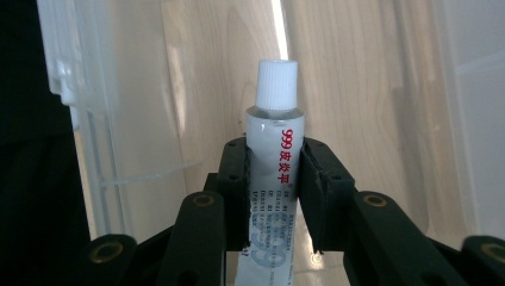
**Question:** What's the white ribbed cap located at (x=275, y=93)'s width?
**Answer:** 1.4 cm.

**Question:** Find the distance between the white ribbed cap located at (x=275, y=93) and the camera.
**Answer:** 9.1 cm.

